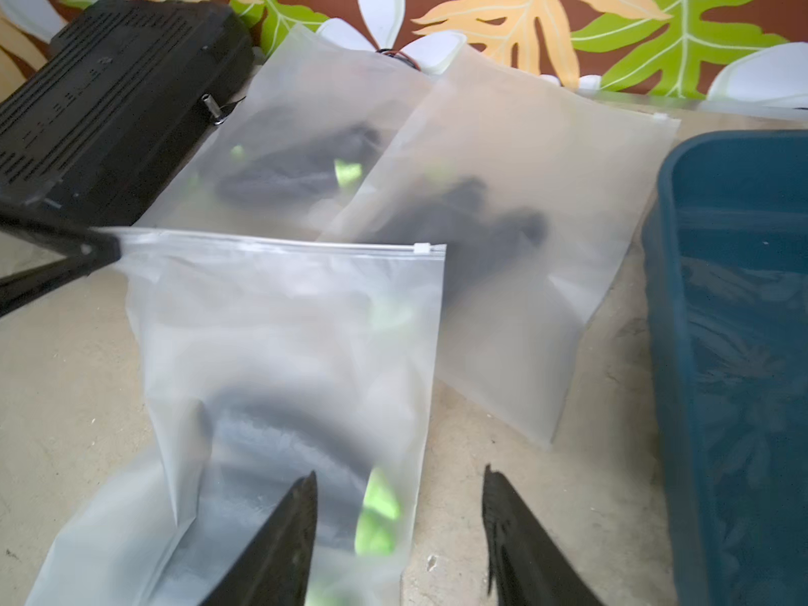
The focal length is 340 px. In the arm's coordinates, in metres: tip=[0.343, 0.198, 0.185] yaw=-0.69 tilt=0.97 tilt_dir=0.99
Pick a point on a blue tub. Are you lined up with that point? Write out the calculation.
Blue tub: pixel (763, 228)
Spot straight below the gripper: (435, 498)
Gap right in the image ≈ 0.282 m
Gap up in the image ≈ 0.186 m
Image right, in the arm's axes = (cos(yaw), sin(yaw)) = (cos(-0.69), sin(-0.69)) = (0.771, -0.637)
Image up, in the arm's axes = (-sin(yaw), cos(yaw)) = (0.637, 0.771)
Move = gap right × image right + gap up × image up = 0.282 × (0.771, -0.637) + 0.186 × (0.637, 0.771) = (0.336, -0.036) m
Target = tip + move = (0.343, 0.198) + (0.336, -0.036) = (0.679, 0.162) m
Distance to move = √(0.336² + (-0.036)²) = 0.338 m
Lined up (within 0.02 m)? 0.338 ≥ 0.02, so no
